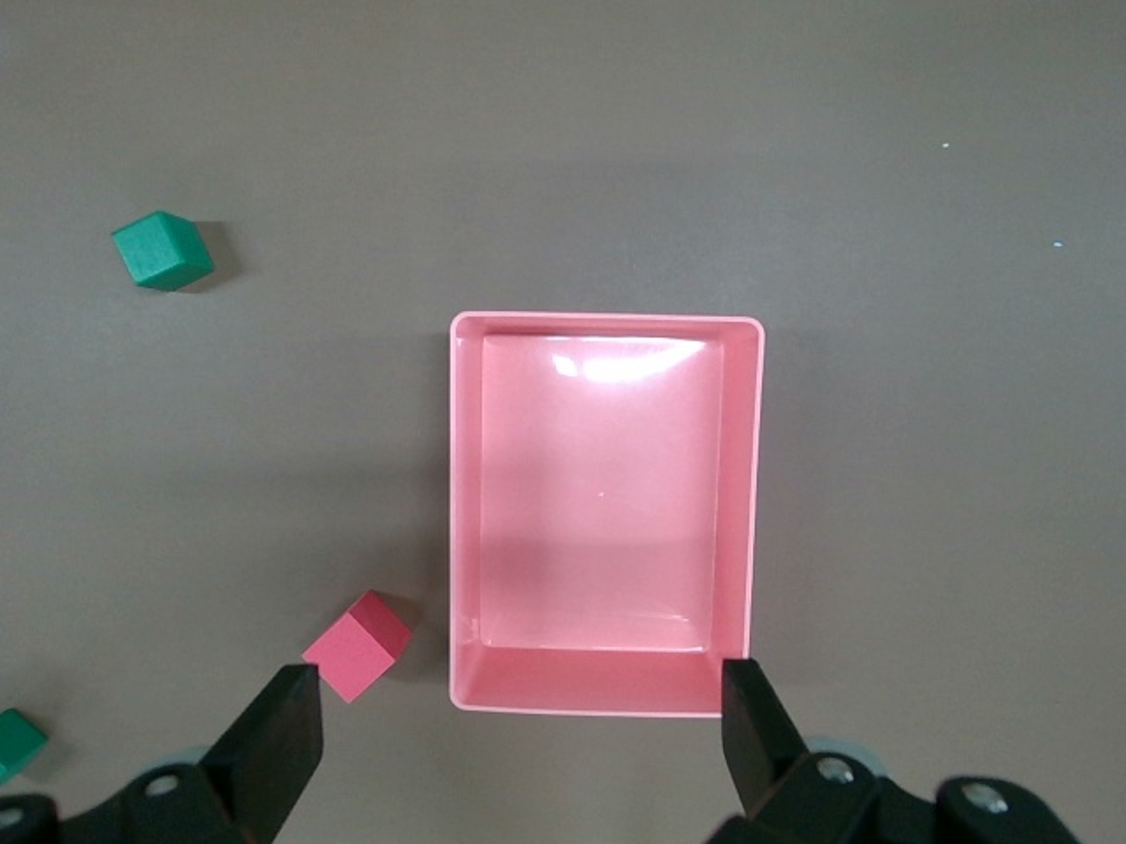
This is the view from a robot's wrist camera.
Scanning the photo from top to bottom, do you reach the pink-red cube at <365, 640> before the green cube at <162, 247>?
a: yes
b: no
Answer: b
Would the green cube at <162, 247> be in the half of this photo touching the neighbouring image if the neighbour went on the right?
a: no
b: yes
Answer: a
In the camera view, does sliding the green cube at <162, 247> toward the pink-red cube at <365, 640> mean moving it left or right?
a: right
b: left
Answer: a
